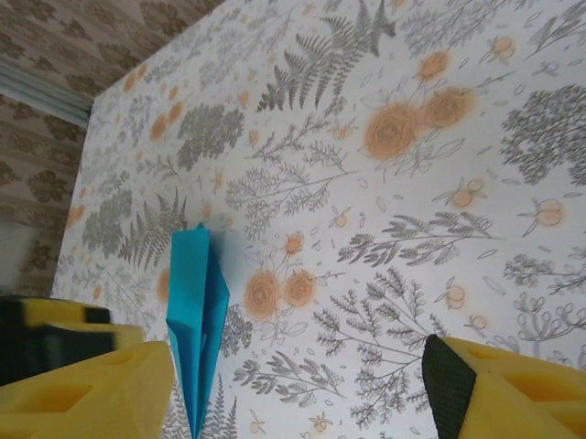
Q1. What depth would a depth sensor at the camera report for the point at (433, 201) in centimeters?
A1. 23.9

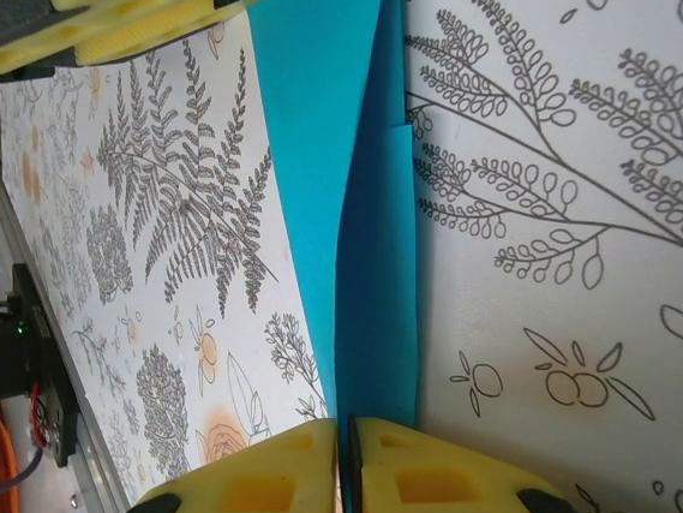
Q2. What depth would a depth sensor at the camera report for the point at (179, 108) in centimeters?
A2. 16.0

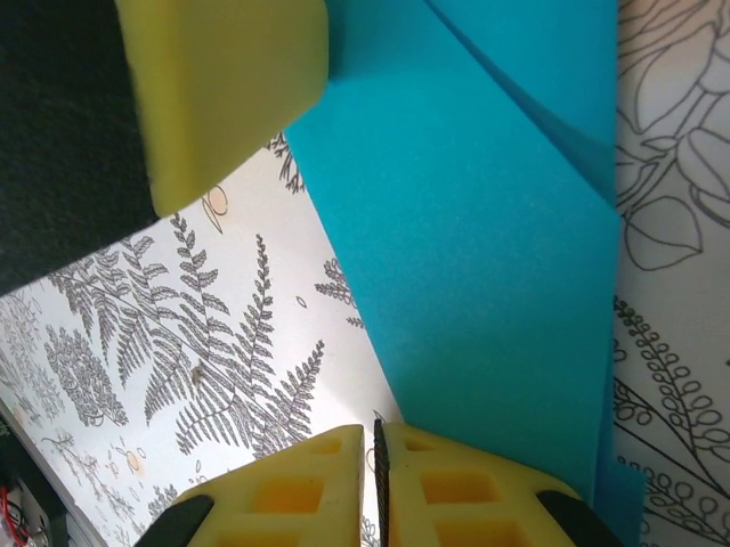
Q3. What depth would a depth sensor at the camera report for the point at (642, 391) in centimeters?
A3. 6.4

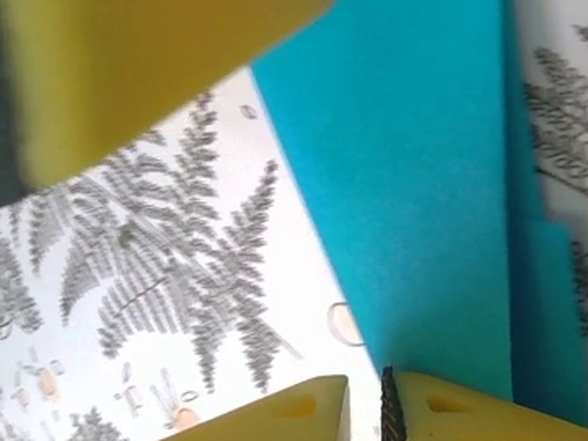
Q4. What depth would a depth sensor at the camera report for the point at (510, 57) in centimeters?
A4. 7.6

